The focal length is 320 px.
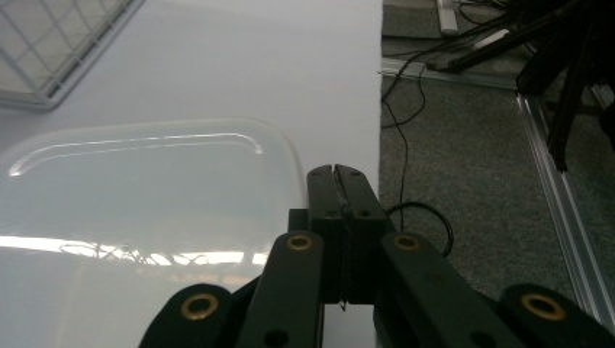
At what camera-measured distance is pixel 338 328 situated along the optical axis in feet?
0.505

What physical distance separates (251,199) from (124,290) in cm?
8.1

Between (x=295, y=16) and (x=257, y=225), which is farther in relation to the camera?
(x=295, y=16)

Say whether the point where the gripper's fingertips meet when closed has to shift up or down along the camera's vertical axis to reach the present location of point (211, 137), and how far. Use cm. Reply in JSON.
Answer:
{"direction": "up", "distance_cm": 3.2}

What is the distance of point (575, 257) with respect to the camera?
2.902 feet

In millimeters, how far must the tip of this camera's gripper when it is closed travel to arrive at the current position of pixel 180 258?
104

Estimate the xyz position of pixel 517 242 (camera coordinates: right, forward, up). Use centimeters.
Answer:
(60.4, 90.0, -19.9)

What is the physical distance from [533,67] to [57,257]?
4.725 ft

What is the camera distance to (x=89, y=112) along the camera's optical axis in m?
0.224

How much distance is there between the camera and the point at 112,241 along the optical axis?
0.174 metres

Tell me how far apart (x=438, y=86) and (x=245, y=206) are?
1.248 meters

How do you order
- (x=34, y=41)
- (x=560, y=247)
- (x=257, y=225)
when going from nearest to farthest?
(x=257, y=225) → (x=34, y=41) → (x=560, y=247)

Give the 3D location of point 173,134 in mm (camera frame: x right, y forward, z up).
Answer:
(-92, 216, 27)

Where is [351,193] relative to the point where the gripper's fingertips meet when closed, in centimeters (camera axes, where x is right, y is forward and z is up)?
(0.4, -2.1, 0.1)

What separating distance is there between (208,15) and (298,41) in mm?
92

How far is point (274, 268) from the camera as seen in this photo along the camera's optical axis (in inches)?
2.49

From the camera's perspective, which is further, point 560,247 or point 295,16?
point 560,247

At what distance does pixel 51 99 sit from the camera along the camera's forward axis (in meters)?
0.220

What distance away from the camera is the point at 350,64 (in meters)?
0.261

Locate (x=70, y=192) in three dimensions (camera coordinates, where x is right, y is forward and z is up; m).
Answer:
(-0.144, 0.191, -0.011)

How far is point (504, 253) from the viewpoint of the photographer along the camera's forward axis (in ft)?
2.895

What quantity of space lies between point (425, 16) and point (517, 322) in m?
1.709

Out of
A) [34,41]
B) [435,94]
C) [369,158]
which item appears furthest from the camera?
[435,94]

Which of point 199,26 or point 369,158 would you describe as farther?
point 199,26

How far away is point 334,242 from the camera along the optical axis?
8.0 cm

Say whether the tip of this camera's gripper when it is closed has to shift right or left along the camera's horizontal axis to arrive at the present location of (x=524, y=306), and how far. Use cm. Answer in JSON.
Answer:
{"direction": "right", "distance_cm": 3.0}

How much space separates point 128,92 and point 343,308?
0.215 meters
